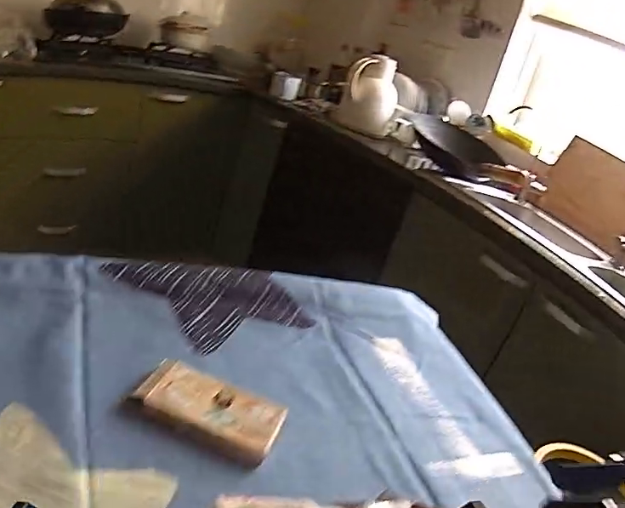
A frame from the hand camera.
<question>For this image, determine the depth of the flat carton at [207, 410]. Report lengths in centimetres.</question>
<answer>37.9</answer>
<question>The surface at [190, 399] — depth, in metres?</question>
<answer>0.382</answer>
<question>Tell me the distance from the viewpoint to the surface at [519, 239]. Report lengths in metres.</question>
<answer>1.027</answer>
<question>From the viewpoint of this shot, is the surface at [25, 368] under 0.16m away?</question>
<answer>no</answer>
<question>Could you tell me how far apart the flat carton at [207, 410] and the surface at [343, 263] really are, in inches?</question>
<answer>43.8</answer>
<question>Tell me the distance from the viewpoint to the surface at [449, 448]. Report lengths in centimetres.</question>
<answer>45.6</answer>
